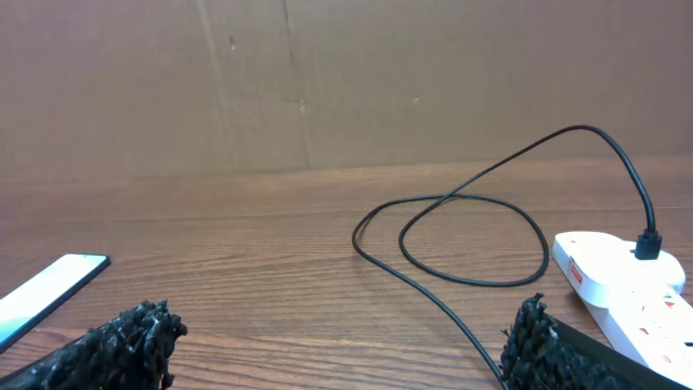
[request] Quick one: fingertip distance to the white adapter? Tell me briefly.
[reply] That's about 0.278 meters.
